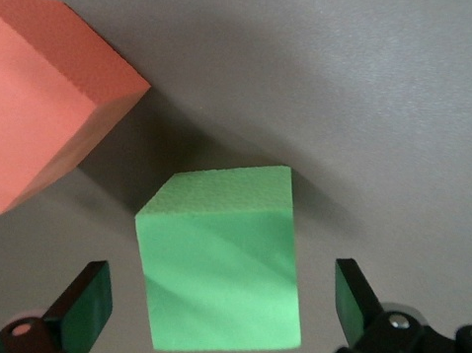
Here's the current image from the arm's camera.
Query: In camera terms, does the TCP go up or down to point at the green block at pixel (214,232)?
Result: up
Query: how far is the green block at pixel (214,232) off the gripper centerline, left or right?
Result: 0.2 cm left
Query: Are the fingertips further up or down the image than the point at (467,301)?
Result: up
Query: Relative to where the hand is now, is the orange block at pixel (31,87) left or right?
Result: left
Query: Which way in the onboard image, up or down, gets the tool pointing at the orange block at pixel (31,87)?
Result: up
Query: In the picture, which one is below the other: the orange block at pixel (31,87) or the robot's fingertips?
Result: the robot's fingertips
